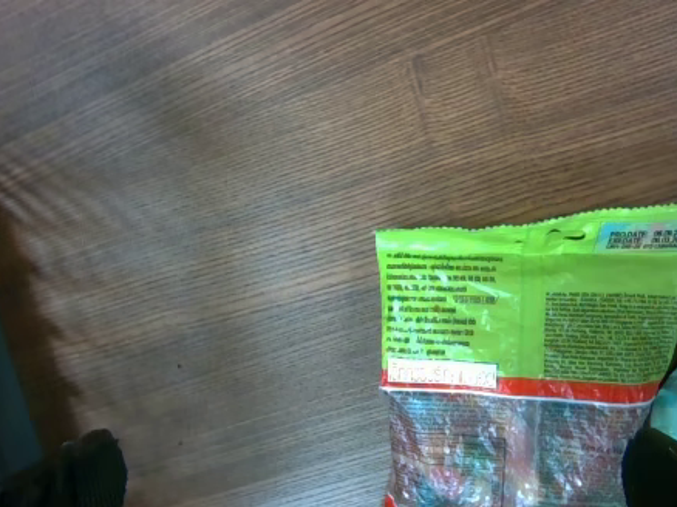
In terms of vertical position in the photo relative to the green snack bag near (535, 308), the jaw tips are further down.
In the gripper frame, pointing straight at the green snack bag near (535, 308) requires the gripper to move down.
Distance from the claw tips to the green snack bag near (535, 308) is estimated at 5.6 inches.
